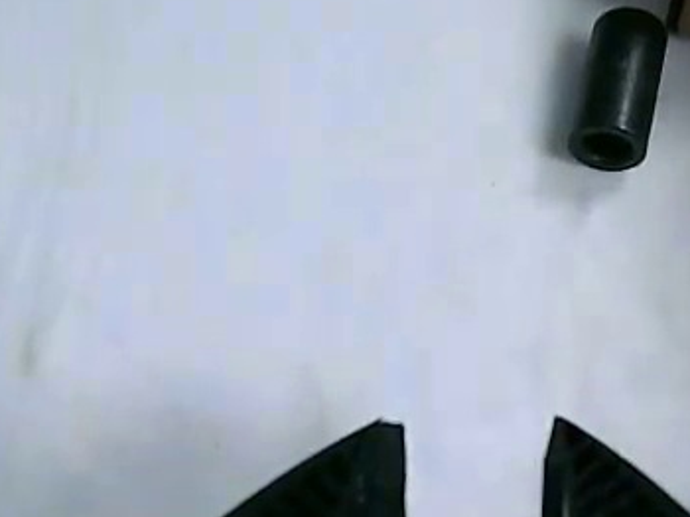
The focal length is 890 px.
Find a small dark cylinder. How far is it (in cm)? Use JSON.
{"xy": [629, 38], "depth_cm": 20.3}
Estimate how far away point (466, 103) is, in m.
0.218
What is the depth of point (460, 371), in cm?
18.9
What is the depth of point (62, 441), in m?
0.185
